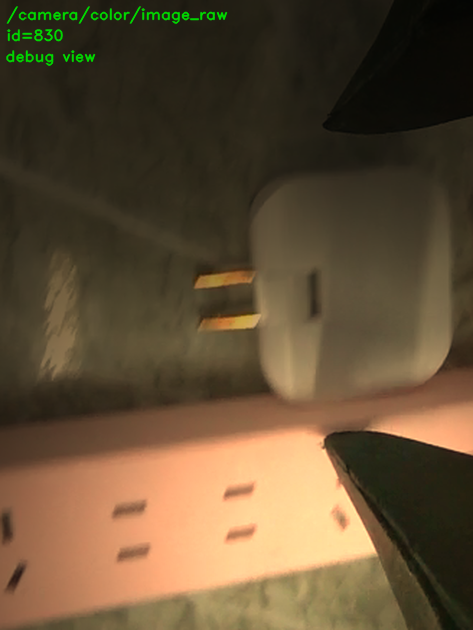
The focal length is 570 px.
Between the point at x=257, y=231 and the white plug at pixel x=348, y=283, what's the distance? ~2.9 cm
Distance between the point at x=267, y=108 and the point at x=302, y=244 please ~4.0 cm
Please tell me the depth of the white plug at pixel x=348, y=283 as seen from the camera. ~15.4 cm
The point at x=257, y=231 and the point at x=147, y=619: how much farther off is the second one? ~4.1 cm
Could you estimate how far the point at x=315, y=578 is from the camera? ~20.0 cm
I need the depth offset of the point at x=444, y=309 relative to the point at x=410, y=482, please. ~4.2 cm
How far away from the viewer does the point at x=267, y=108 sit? ~15.4 cm
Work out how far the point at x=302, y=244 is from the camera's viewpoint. ~14.9 cm
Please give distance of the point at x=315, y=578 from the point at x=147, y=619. ~5.6 cm
